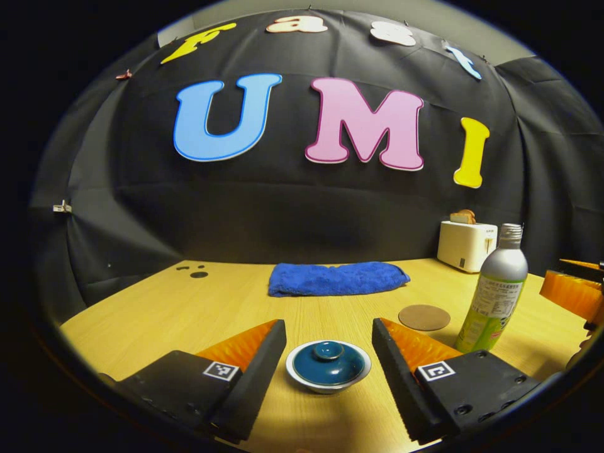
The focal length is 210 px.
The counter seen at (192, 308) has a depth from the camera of 0.327 m.
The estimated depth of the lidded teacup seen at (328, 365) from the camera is 0.132 m.
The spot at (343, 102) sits 0.472 m from the camera.
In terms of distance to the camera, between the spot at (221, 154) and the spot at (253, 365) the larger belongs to the spot at (221, 154).
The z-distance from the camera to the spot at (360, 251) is 0.608 m.
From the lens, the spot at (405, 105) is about 0.474 m away.
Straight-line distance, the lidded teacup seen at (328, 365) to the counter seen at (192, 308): 0.315 m.
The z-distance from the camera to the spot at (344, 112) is 0.481 m.
